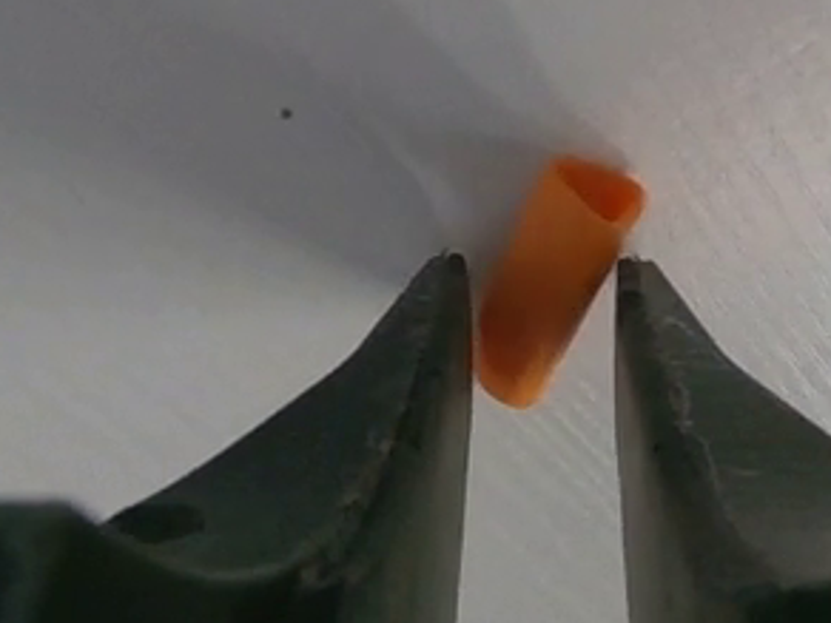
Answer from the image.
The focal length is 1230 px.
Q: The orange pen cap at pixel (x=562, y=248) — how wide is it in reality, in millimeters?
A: 13mm.
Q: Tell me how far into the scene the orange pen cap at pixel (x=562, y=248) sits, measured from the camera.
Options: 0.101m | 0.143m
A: 0.143m
